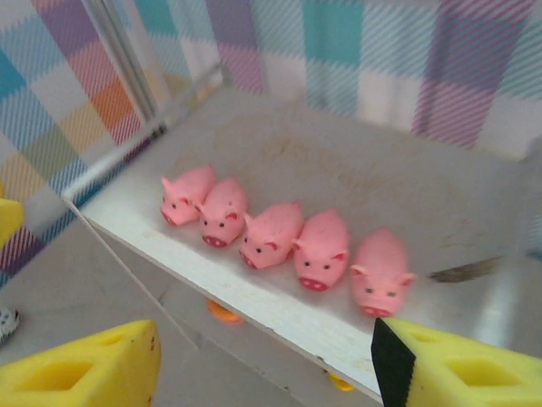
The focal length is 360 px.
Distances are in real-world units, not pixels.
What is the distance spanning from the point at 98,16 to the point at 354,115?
1.749 ft

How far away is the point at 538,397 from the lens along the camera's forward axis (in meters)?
0.058

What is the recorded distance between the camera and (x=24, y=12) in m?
0.578

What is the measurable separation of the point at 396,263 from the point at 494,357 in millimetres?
131

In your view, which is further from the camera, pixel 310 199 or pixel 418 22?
pixel 418 22

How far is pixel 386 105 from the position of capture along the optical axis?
533 millimetres

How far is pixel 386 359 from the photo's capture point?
8.5 centimetres

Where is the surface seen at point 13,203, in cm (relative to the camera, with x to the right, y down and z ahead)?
(-17.5, 0.0, 23.5)

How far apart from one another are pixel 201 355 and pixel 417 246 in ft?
1.357

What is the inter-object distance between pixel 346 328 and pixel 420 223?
0.090m

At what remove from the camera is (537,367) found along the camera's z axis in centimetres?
6.6

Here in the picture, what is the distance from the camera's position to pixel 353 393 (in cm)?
33.3

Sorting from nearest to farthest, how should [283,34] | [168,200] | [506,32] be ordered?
[168,200] < [506,32] < [283,34]

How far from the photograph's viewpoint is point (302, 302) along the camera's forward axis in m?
0.216

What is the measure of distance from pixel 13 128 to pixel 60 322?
1.165 ft

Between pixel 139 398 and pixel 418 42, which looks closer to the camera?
pixel 139 398

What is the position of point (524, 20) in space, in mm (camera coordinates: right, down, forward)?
(263, -190, 375)

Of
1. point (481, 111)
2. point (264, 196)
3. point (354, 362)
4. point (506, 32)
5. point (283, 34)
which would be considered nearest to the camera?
point (354, 362)

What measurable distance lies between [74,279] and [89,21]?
1.627 feet

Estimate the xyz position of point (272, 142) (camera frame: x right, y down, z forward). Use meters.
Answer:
(0.001, -0.054, 0.312)

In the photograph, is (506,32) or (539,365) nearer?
(539,365)

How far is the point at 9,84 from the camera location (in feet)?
1.948

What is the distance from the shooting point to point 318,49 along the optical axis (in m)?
0.524
